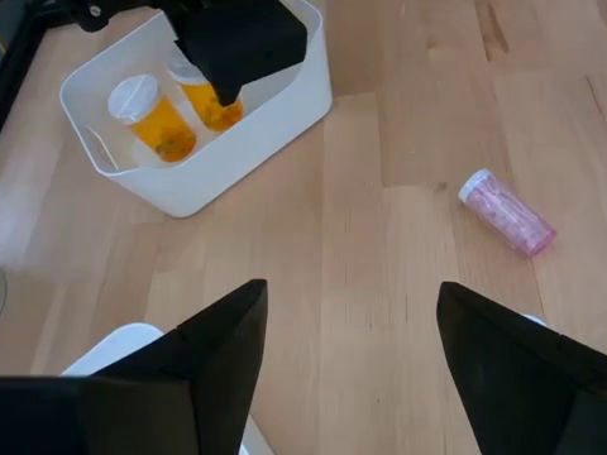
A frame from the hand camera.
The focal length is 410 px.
**Depth to point (445, 56), please. Round it.**
About 0.36 m

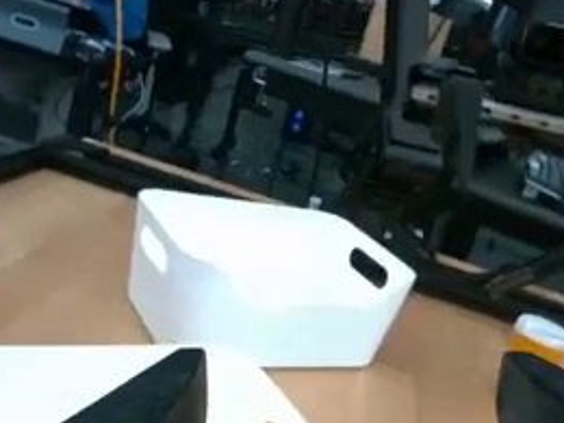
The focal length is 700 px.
**Depth to point (510, 105), please. Round it.**
About 0.50 m

